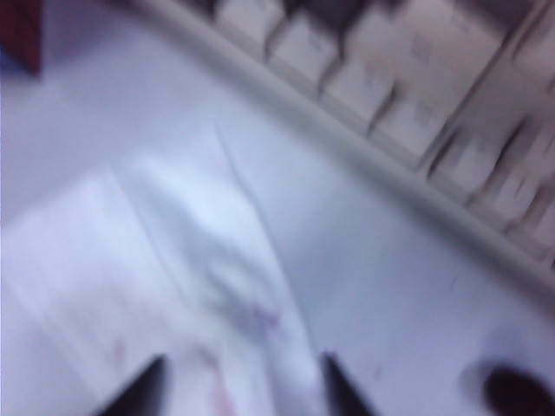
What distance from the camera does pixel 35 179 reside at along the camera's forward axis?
160 mm

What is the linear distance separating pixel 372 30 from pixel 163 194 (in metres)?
0.106

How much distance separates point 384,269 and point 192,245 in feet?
0.286

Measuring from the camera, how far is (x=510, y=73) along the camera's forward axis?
0.502 ft

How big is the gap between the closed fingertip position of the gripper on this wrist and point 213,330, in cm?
7.5

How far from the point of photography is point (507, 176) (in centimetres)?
15.8

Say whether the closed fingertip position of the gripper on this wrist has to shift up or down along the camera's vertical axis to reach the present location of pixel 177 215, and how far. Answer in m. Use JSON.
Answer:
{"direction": "up", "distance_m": 0.033}

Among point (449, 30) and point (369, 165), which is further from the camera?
point (369, 165)

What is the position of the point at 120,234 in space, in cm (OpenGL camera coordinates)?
(-6.7, -1.1, -16.4)

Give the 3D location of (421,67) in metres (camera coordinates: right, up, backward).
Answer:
(0.052, 0.053, -0.149)

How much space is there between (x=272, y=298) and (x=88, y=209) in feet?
0.281

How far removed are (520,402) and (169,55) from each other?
0.705ft

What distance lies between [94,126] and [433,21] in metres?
0.141

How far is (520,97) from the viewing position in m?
0.154

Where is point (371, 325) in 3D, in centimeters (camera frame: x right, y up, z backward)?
(4.0, -5.4, -17.9)

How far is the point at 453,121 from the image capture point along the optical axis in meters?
0.153

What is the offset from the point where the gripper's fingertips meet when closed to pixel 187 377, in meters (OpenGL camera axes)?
(-0.030, -0.033, -0.068)

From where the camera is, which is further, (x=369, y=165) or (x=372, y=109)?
(x=369, y=165)

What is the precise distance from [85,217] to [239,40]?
0.308 ft

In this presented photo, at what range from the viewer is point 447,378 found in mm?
183

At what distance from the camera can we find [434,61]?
15.0cm

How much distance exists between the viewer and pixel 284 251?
17.5cm

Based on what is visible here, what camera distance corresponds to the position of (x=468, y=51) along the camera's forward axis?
0.496 ft

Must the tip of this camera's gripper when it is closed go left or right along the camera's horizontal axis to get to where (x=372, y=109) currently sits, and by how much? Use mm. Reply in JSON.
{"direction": "right", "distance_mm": 43}
